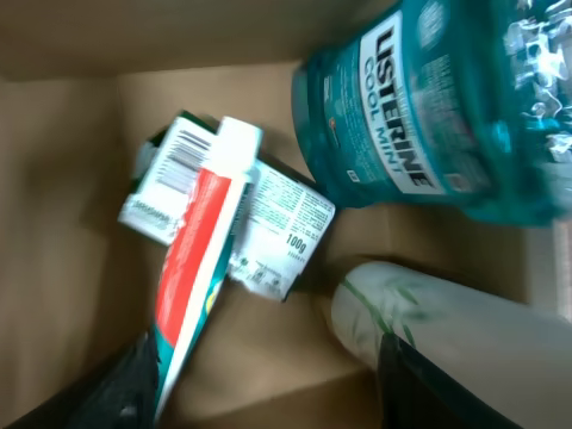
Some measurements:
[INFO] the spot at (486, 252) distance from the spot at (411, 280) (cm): 3.6
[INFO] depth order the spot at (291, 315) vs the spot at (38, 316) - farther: spot at (291, 315)
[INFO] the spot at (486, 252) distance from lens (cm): 16.4
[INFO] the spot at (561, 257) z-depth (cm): 13.8
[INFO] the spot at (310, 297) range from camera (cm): 22.1
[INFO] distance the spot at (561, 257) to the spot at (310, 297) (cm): 12.1
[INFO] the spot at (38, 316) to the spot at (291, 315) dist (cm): 12.4
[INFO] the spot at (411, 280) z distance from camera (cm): 15.7
